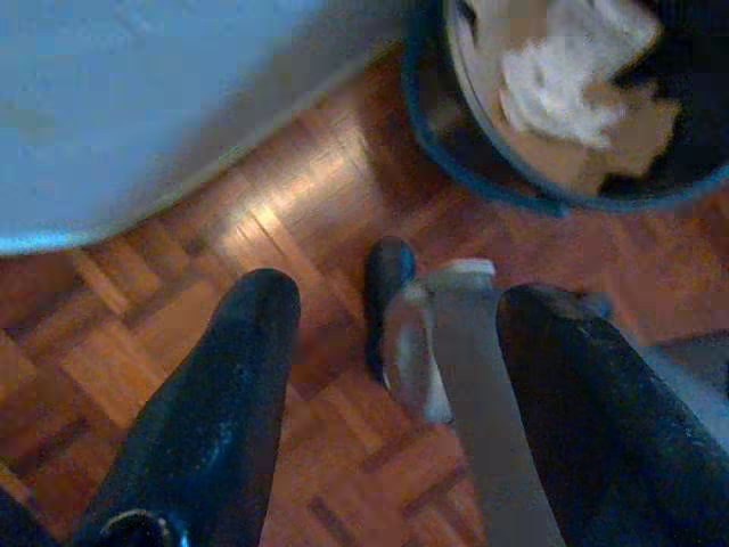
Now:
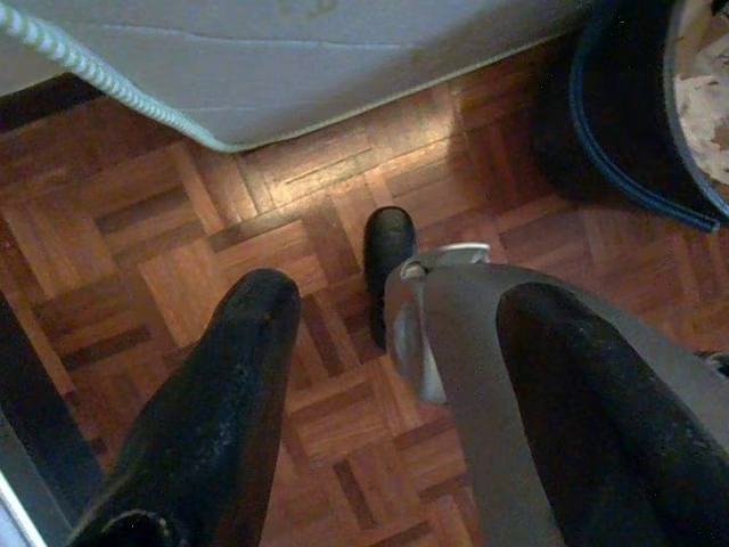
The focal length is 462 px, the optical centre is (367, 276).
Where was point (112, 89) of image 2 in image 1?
out of view
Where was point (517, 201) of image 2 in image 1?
[418, 203]
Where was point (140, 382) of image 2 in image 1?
[92, 471]
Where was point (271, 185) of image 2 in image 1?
[168, 253]
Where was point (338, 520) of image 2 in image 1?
out of view
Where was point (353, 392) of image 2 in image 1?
[305, 430]
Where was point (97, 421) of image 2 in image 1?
[59, 520]
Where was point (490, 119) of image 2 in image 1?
[367, 130]
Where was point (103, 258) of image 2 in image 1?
[22, 362]
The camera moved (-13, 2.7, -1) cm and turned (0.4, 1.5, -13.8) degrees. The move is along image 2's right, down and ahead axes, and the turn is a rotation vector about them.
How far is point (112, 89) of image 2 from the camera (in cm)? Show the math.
In image 1: out of view, so can't triangulate
Estimated depth ≈ 23.9 cm
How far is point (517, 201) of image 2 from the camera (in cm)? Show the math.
In image 1: (418, 203)
Lens distortion: small
Corrected for the turn = (418, 203) rotated by (-0.4, -1.5, 13.8) degrees = (421, 219)
Shift in x = 421 − 517 = -96 px
Pixels from centre = 421 − 367 = 54 px
Depth = (focal length × move right − pixels from centre × move ahead) / shift = (462 × (-13) − 54 × (-1)) / (-96) = (-6006 − (-54)) / (-96) = -5952 / (-96) = 62.0 cm
